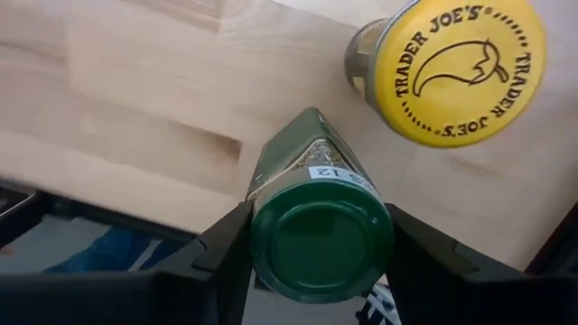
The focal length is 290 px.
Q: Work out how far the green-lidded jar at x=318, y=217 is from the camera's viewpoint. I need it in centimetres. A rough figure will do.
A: Around 8 cm.
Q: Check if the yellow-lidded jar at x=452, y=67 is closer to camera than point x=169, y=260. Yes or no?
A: No.
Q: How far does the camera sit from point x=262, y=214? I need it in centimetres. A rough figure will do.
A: Around 8 cm.
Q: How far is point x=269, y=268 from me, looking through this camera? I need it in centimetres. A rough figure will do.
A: Around 9 cm.
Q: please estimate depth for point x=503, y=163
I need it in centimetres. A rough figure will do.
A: Around 21 cm.
